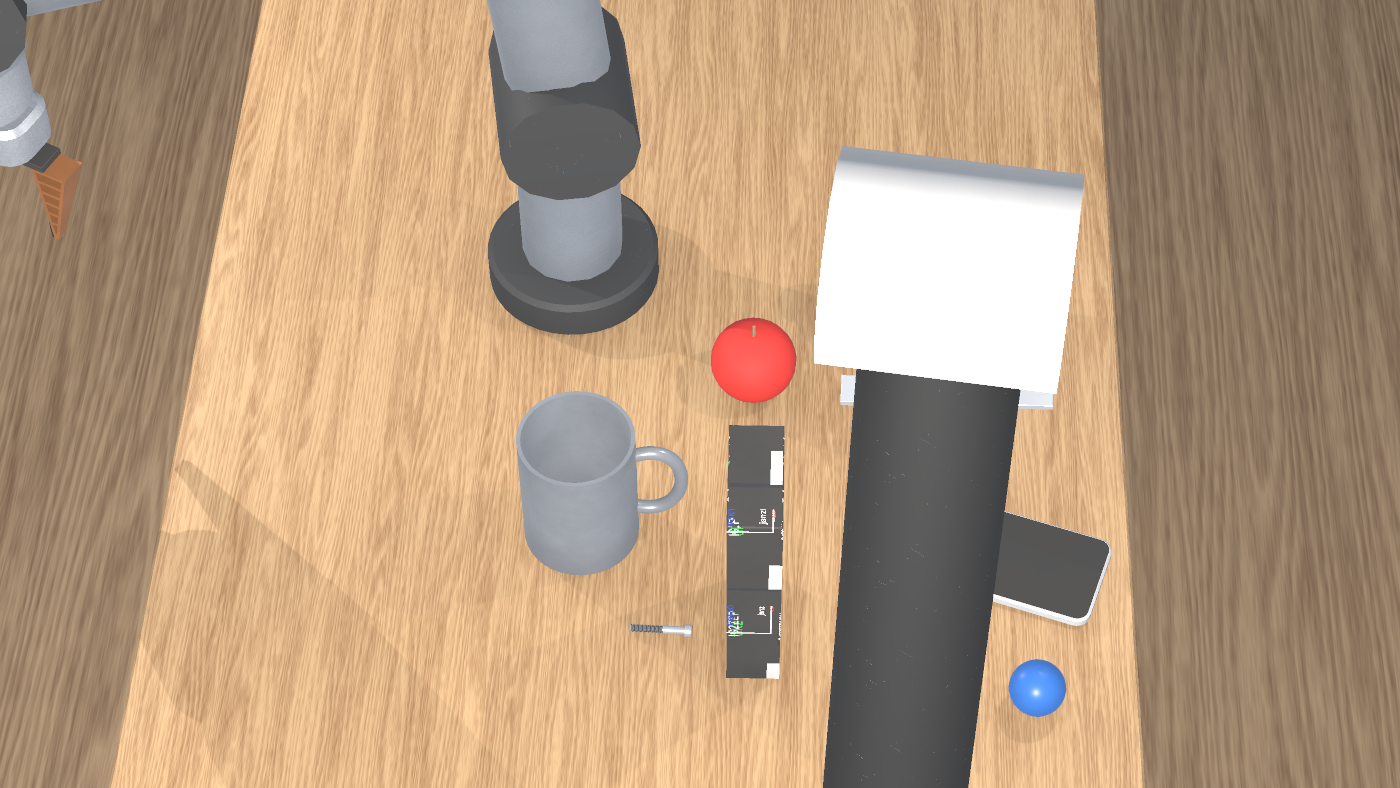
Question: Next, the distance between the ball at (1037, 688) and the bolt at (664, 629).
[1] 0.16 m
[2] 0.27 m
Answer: [2]

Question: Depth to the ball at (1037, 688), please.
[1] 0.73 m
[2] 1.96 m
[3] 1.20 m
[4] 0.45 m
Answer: [2]

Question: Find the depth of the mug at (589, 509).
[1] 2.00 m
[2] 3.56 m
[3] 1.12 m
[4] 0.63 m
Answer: [1]

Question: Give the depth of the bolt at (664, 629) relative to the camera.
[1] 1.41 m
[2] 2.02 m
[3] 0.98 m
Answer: [2]

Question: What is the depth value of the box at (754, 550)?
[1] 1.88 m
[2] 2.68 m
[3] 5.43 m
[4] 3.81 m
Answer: [1]

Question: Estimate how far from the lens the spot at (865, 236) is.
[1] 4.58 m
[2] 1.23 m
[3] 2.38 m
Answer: [2]

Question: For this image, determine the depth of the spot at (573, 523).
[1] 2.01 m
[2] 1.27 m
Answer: [1]

